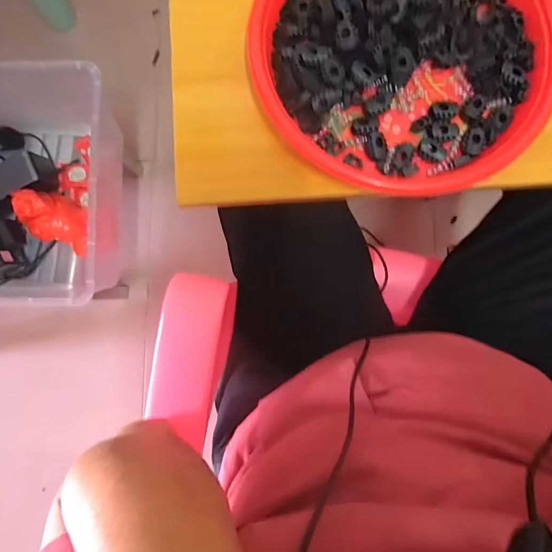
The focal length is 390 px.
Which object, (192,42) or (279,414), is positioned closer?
(192,42)

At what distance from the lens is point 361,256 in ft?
1.545

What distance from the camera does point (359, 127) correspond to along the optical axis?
11.87 inches

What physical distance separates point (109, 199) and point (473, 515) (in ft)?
1.675

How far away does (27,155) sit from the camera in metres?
0.545

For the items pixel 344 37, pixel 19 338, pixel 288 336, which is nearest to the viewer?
pixel 344 37

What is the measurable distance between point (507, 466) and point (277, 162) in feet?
0.874

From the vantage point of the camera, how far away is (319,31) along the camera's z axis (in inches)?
12.02

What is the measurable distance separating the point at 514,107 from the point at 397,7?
0.122 m

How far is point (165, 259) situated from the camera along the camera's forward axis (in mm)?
864

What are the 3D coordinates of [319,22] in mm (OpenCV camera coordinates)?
(35, -205, 302)

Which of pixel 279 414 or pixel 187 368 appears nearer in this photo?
pixel 187 368

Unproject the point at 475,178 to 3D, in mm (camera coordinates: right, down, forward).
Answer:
(147, -73, 285)

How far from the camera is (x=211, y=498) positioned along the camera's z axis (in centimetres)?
18.0

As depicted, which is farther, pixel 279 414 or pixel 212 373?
pixel 279 414

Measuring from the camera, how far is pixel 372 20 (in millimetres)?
288

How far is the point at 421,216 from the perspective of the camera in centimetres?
83.7

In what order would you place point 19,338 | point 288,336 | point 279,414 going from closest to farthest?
point 279,414, point 288,336, point 19,338

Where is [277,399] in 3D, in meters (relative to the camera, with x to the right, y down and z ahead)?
(0.001, 0.109, 0.351)

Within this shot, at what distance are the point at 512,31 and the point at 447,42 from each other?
0.051 meters

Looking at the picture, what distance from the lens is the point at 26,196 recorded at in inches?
20.61

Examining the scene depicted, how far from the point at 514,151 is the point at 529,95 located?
0.053m

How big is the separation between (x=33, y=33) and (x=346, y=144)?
0.934 m
